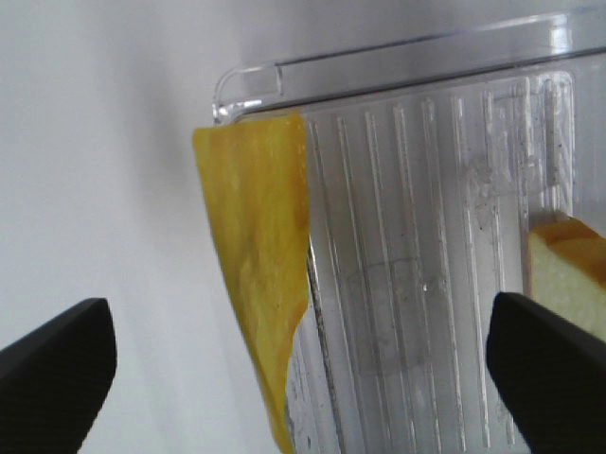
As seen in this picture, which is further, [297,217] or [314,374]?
[314,374]

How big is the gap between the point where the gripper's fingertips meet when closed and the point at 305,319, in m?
0.086

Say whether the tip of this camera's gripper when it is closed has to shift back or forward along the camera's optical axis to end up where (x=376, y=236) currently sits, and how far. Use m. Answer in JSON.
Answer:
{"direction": "forward", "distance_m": 0.075}

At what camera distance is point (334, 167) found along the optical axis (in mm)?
189

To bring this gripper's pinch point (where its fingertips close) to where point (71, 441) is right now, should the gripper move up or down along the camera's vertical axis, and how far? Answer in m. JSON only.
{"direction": "down", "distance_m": 0.018}

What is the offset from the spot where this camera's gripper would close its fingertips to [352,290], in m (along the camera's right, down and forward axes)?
(0.022, 0.005, 0.081)

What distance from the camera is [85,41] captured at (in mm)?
178

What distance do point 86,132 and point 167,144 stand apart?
3.1 cm

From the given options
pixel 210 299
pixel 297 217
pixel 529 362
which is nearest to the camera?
pixel 529 362

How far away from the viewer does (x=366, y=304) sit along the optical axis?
0.666ft

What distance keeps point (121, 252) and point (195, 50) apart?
0.289 feet

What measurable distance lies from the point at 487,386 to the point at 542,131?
11.4cm

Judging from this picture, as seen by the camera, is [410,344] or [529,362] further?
[410,344]

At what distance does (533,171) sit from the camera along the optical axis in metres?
0.189

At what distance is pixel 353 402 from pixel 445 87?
143 mm

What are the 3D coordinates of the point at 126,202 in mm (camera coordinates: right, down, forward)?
(-72, -1, 192)

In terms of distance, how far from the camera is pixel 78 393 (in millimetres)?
102

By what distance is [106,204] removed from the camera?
0.192 meters

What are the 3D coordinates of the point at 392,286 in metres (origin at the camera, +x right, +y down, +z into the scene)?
(0.039, 0.034, 0.201)

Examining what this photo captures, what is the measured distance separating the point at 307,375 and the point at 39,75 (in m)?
0.166

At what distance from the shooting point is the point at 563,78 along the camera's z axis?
0.591ft

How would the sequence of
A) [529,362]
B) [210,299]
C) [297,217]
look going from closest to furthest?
1. [529,362]
2. [297,217]
3. [210,299]

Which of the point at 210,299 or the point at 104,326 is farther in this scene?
the point at 210,299

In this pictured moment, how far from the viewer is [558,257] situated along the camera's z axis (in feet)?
0.565

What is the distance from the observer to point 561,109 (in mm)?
183

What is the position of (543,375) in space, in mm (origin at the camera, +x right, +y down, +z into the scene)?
(50, 35, 98)
